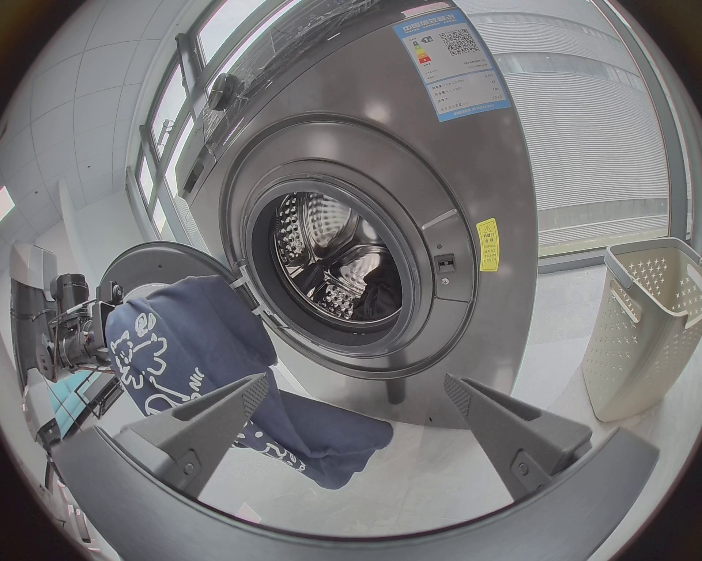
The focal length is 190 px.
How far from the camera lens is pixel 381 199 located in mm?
192

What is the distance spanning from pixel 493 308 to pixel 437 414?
314mm

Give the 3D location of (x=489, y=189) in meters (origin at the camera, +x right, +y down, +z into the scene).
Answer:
(0.121, -0.080, 0.135)

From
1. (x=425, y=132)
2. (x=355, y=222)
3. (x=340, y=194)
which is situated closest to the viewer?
(x=425, y=132)

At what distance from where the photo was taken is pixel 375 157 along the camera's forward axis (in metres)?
0.17

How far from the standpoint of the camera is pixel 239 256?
1.196ft

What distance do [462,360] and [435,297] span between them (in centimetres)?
11.6

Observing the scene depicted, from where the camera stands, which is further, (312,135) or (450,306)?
(450,306)

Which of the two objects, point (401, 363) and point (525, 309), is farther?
point (401, 363)

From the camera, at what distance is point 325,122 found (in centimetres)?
16.3

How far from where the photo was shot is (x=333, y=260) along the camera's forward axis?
636mm

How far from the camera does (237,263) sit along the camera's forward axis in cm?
37.9

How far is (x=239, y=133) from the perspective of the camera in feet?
0.66

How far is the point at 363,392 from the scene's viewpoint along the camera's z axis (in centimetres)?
41.8

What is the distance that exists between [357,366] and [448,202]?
0.34 metres

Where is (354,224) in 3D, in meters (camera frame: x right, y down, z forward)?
(0.007, -0.151, 0.514)

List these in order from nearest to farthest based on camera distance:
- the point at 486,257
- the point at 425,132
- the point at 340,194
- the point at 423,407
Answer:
the point at 425,132
the point at 486,257
the point at 340,194
the point at 423,407

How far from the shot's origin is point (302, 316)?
418 millimetres

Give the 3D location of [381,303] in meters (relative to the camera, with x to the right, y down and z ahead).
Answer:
(0.067, 0.056, 0.426)

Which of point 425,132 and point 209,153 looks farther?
point 209,153

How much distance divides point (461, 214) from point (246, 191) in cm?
30.4

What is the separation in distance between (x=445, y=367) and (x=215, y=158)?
507 mm

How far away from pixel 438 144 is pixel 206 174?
0.38m
